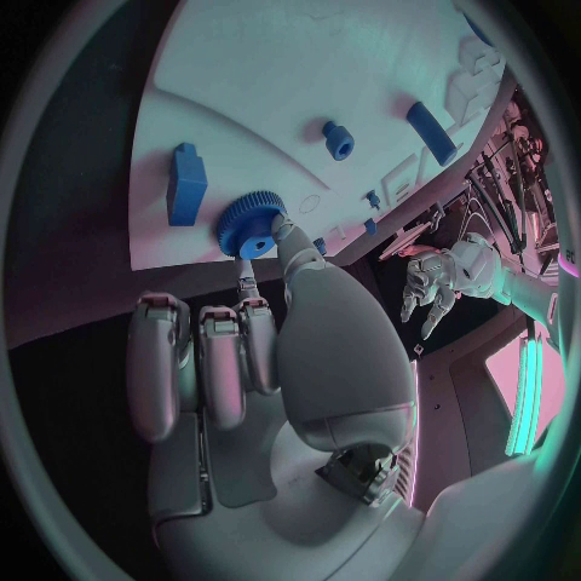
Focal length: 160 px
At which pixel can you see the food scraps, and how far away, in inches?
I can't tell, because I don't see any food scraps.
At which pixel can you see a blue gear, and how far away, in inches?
(251, 224), 4.3 inches
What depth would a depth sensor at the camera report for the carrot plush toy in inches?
This photo doesn't show any carrot plush toy.
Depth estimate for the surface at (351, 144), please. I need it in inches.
2.5 inches
